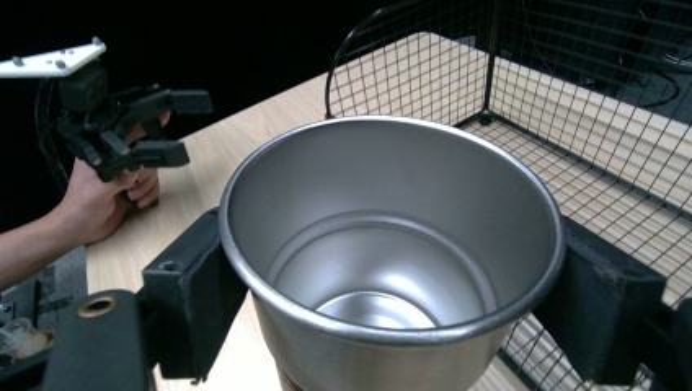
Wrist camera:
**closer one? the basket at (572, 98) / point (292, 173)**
point (292, 173)

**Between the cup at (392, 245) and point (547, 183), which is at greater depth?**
point (547, 183)

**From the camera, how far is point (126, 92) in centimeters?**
36.7 centimetres

